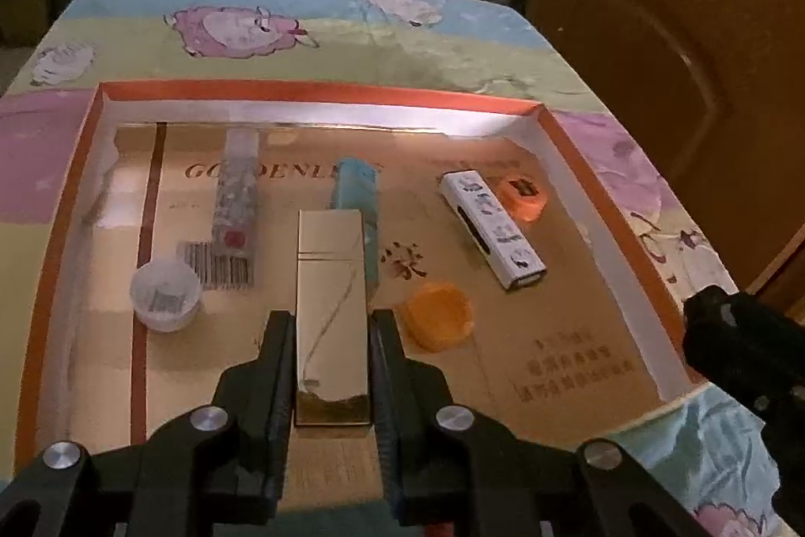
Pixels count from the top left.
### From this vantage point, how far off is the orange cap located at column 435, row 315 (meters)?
~0.209 meters

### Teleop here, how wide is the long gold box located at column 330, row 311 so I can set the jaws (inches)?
~0.7 inches

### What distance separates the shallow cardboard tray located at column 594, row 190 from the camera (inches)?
~10.9 inches

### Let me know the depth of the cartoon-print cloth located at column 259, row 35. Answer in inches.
~15.8 inches

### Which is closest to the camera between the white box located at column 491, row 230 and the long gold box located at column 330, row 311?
the long gold box

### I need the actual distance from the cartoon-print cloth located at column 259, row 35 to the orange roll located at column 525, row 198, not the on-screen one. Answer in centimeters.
~26.1 centimeters

